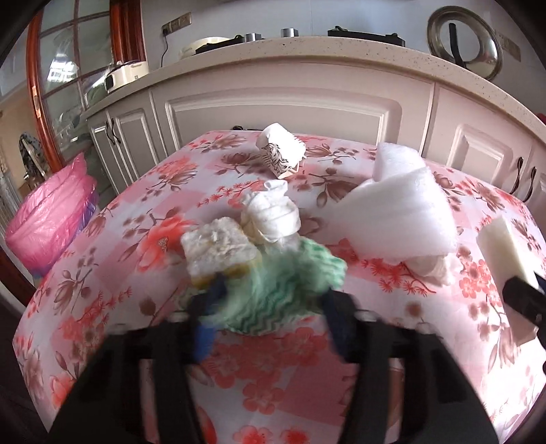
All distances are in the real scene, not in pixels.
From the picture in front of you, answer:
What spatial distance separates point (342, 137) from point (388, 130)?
0.097 metres

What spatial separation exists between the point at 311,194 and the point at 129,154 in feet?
2.971

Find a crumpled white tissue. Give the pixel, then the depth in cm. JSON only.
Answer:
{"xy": [273, 212], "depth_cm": 15.2}

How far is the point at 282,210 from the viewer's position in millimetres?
154

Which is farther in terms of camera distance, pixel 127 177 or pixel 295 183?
pixel 127 177

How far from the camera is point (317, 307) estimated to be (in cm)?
10.4

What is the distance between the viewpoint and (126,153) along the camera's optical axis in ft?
2.479

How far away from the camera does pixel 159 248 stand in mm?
193

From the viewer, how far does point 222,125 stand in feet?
1.592

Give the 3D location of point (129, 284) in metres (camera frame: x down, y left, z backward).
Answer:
(0.057, 0.136, -0.161)

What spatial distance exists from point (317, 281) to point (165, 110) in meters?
0.652

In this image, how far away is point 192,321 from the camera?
2.96 inches

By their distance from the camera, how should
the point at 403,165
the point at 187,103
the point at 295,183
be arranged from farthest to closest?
the point at 187,103 → the point at 295,183 → the point at 403,165

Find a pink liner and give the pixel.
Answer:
[48,219]

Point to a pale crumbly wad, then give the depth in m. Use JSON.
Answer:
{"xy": [218, 249], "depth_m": 0.136}

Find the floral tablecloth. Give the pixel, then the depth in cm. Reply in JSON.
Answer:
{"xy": [102, 260], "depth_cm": 18.5}

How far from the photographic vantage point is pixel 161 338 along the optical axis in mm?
62

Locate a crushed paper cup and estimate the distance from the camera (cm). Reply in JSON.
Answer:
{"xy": [282, 150], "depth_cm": 25.2}

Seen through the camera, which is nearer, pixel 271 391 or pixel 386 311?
pixel 271 391

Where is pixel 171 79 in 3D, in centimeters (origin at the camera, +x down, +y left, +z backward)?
(-39.8, 27.6, -42.4)

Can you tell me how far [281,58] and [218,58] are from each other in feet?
0.448

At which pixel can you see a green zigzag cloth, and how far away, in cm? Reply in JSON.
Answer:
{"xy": [293, 283], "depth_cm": 11.5}

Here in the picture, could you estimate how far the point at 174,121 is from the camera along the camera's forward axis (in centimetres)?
53.5
